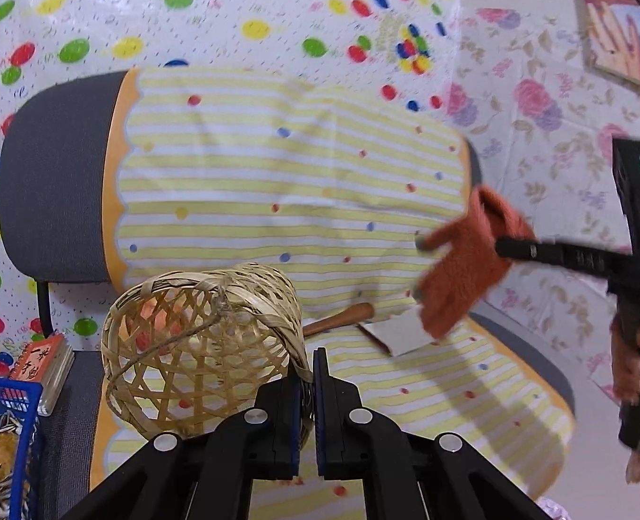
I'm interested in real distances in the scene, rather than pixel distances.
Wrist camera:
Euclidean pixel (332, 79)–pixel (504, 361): 0.603m
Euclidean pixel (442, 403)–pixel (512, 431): 0.107m
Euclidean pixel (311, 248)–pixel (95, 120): 0.335m
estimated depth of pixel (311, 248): 0.391m
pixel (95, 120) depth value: 0.241m
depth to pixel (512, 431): 0.249m
